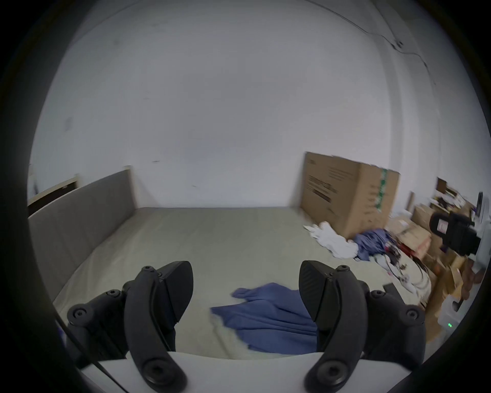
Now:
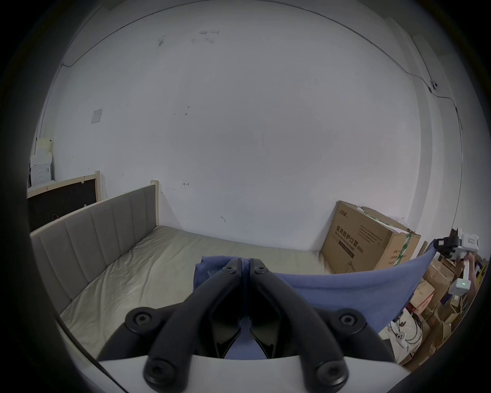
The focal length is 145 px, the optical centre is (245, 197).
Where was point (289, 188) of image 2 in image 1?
[252, 146]
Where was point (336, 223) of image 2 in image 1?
[308, 174]
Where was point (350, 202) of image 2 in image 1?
[319, 153]
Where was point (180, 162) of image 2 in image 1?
[148, 143]
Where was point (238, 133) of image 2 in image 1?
[196, 104]
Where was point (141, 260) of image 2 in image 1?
[122, 237]
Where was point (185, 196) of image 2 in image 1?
[157, 173]
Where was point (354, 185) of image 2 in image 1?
[320, 136]
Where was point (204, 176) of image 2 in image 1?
[171, 149]
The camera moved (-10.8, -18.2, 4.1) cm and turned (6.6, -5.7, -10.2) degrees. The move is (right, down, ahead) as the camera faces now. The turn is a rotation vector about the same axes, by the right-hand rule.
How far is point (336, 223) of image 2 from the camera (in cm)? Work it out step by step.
Match in image 1: (308, 174)
Lens distortion: too large to triangulate
Depth ~ 105.1 cm
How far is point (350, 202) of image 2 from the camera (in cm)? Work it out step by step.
Match in image 1: (319, 153)
Lens distortion: too large to triangulate
Depth ~ 107.9 cm
